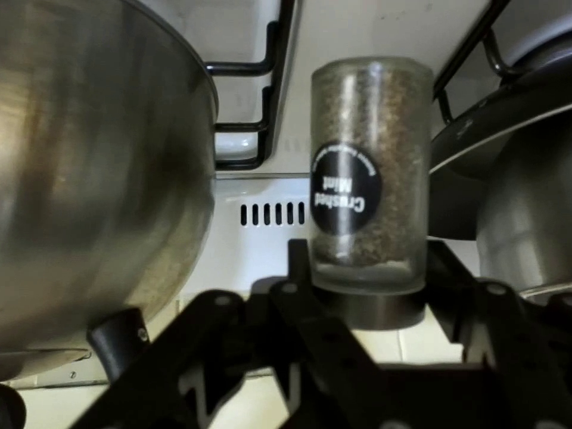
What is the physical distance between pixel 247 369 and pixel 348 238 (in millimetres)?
49

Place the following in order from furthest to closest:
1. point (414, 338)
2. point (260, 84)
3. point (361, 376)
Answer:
point (414, 338), point (260, 84), point (361, 376)

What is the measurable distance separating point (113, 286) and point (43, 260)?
0.03 m

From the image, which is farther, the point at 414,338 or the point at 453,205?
the point at 414,338

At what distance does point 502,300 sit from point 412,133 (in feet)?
0.18

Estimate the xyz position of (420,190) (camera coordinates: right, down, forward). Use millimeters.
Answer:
(43, -7, 139)

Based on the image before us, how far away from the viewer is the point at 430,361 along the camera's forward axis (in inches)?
19.78

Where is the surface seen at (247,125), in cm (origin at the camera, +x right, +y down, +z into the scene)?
(-2.5, -5.7, 27.9)

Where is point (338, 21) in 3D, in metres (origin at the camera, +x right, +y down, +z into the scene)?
(0.028, -0.103, 0.233)

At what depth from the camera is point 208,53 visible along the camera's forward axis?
27.6cm

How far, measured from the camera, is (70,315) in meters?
0.16

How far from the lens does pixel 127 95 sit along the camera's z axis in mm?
168

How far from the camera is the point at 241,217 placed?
406mm

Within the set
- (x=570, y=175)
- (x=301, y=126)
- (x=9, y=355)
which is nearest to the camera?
(x=9, y=355)

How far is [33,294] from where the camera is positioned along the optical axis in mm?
149

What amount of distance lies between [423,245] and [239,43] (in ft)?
0.60

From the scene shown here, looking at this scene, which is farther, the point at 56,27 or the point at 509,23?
the point at 509,23

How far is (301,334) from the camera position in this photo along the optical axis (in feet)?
0.32

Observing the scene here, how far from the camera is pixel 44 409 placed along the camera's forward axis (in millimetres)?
431

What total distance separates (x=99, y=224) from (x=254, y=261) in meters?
0.26

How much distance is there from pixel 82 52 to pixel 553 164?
207 millimetres

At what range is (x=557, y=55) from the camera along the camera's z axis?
0.30 m

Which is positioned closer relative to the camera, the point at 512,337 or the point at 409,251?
the point at 512,337
